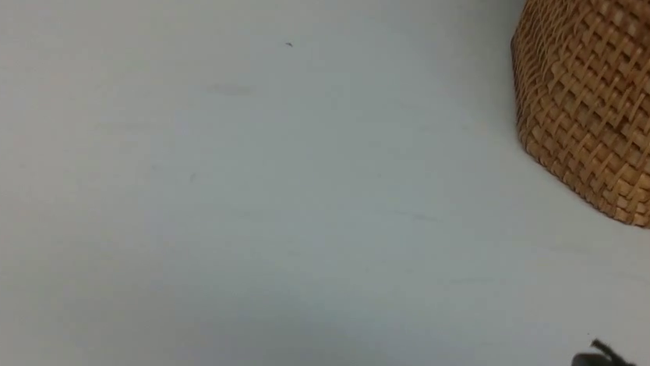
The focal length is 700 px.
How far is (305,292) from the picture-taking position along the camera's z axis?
23.9 cm

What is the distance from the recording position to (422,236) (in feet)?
0.882

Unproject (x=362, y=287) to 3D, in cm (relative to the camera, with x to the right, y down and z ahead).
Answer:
(1.3, 3.7, 24.5)

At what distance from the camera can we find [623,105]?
0.273 meters

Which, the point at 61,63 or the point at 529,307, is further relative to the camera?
the point at 61,63

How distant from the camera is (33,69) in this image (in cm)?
29.5

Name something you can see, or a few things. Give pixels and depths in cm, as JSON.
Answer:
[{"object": "worktop", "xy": [200, 247], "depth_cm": 24.5}]

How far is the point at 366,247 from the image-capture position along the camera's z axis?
259 mm

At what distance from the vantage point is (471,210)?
0.935ft

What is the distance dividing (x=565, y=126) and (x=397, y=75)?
0.087 metres

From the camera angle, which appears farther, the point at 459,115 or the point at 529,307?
the point at 459,115

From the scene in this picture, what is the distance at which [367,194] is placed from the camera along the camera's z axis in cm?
27.9

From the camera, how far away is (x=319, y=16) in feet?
1.207

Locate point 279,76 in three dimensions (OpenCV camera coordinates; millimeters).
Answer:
(-20, -48, 324)

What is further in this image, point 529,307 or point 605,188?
point 605,188

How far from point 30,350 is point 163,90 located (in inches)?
5.08

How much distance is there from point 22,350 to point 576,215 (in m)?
0.216

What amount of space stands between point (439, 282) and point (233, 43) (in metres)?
0.155
